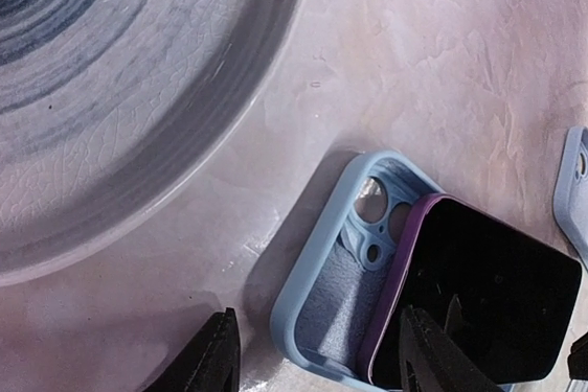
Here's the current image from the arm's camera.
Which side of the purple-edged phone at (491,292) do I put my fingers on to slide it closer to the gripper, left or right, in the camera view? Right
Would a small pan to the right move the purple-edged phone at (491,292) closer to the edge of the picture? No
